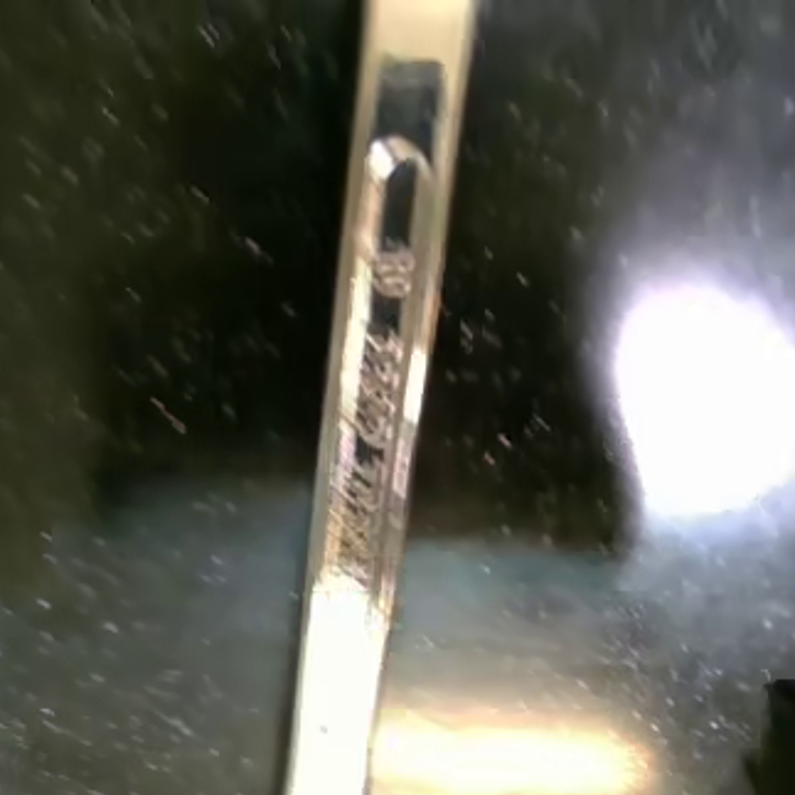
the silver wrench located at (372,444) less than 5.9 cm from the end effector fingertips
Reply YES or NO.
YES
